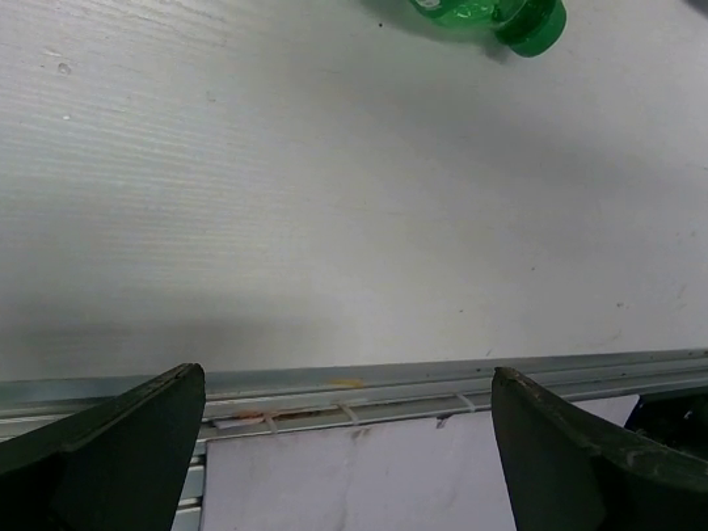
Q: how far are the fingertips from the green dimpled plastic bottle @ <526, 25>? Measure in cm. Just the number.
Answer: 20.3
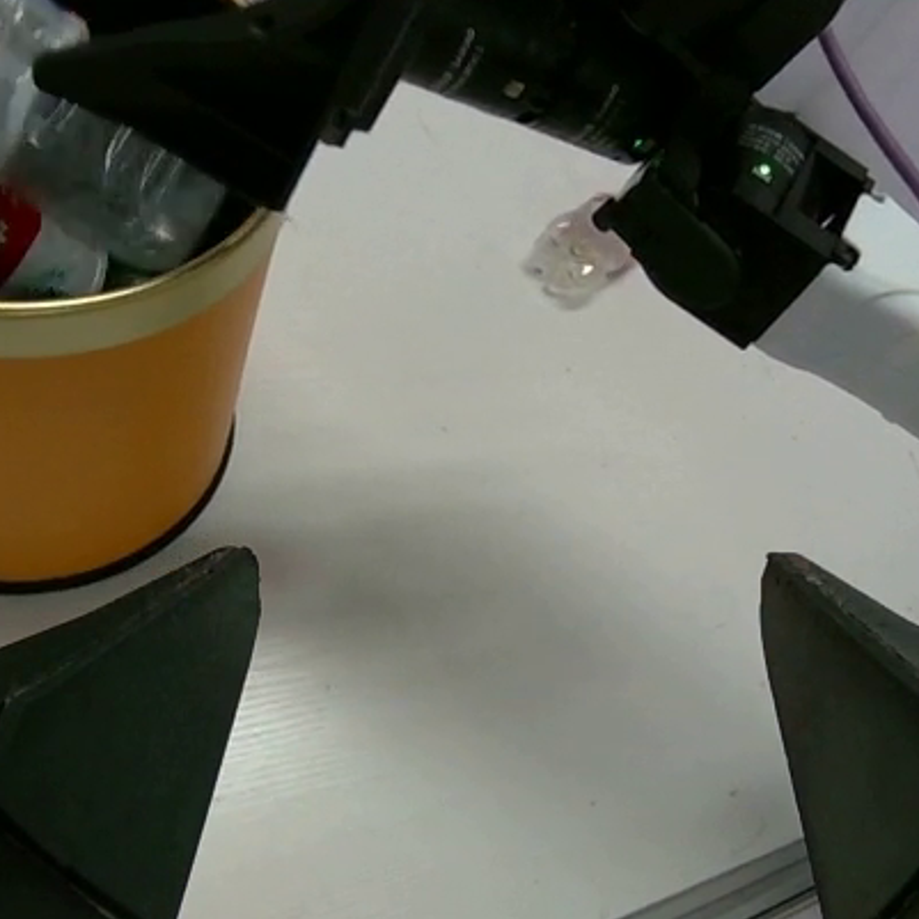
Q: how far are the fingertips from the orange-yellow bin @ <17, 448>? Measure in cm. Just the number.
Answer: 29.6
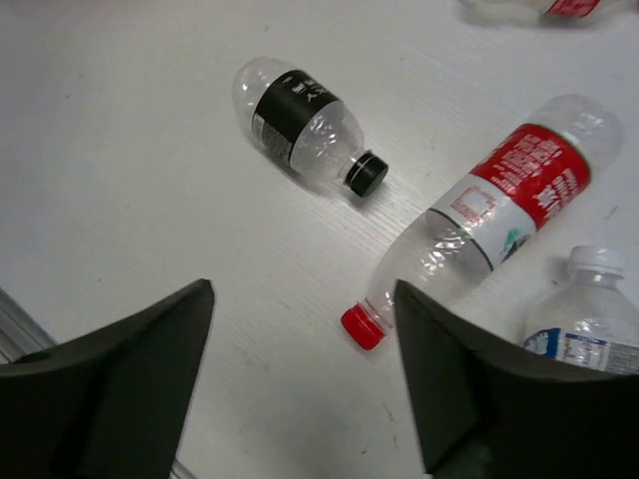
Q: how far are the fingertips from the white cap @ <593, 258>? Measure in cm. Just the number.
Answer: 21.3
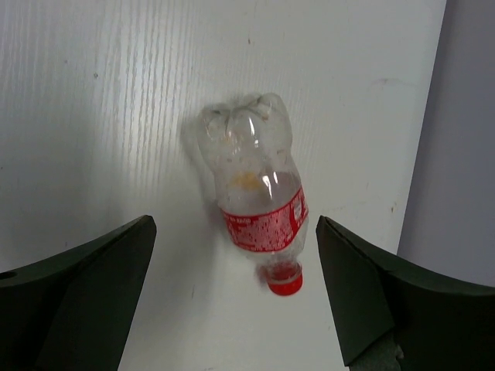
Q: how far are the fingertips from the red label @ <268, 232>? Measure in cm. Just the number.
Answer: 5.2
